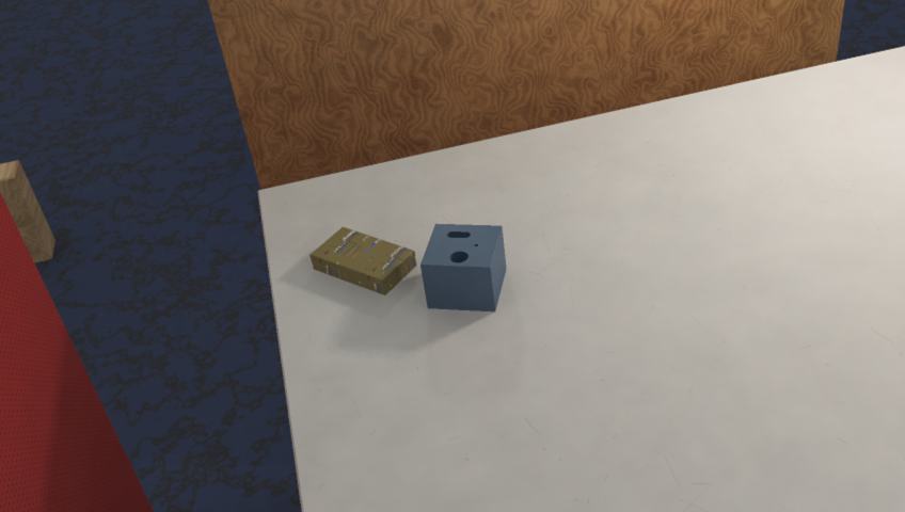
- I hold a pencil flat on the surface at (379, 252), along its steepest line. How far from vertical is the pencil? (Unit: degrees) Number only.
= 90
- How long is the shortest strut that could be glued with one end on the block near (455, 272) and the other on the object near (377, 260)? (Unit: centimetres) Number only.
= 2.9
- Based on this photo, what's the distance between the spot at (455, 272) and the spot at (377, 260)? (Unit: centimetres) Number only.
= 11.7
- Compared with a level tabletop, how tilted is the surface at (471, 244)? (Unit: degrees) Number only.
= 1
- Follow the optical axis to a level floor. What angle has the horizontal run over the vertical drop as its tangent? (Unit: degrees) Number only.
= 53
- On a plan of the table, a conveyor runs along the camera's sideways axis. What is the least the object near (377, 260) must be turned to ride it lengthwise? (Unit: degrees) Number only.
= 34
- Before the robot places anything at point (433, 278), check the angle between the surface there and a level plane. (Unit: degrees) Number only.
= 90
